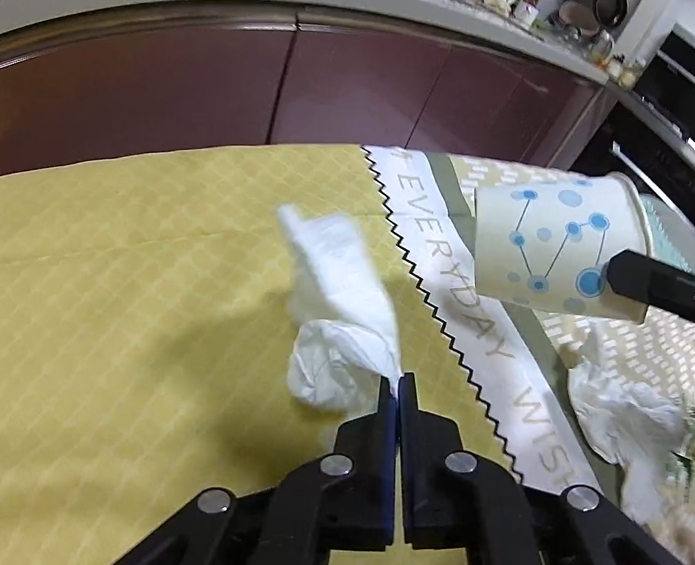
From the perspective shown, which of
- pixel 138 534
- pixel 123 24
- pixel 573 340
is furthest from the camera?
pixel 123 24

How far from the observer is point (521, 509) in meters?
0.057

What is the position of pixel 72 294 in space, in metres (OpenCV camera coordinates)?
(-0.109, 0.005, 0.126)

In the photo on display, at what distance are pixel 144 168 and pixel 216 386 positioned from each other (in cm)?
12.5

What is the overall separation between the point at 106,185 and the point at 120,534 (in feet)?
0.505

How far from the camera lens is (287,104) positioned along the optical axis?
0.496 metres

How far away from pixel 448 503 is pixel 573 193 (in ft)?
0.458

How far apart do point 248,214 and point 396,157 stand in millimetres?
125

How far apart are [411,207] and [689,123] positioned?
1835 mm

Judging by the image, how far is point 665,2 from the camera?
932mm

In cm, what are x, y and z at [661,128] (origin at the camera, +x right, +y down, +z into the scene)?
(120.0, -61.5, 106.2)

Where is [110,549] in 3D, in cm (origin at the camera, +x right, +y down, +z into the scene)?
(-7.3, 7.8, 7.9)

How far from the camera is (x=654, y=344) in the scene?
220mm

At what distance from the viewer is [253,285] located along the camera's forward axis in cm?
15.5

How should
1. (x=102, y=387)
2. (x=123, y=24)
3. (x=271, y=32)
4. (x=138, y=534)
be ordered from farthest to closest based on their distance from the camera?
(x=271, y=32)
(x=123, y=24)
(x=102, y=387)
(x=138, y=534)

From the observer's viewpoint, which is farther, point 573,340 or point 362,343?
point 573,340

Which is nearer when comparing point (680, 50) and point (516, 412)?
point (516, 412)

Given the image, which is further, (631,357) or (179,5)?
(179,5)

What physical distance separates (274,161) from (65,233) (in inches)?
4.72

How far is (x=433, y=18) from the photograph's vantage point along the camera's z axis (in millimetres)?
504

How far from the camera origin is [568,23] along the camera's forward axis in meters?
1.329

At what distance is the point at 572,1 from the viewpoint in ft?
4.133

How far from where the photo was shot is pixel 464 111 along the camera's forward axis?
0.778 metres
